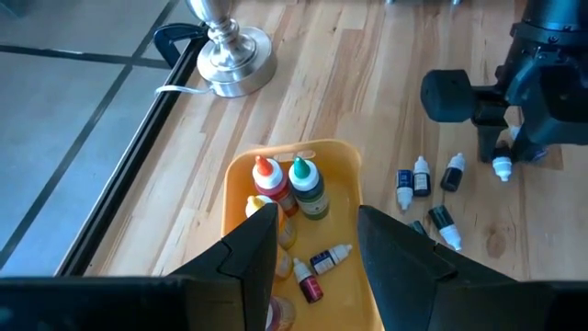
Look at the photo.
Where's the orange tray at [344, 161] relative to the claw, left or right?
Answer: right
Along the tool's pointing axis, how far past the tip is the orange tray at [344, 161] in inches?
Answer: 9
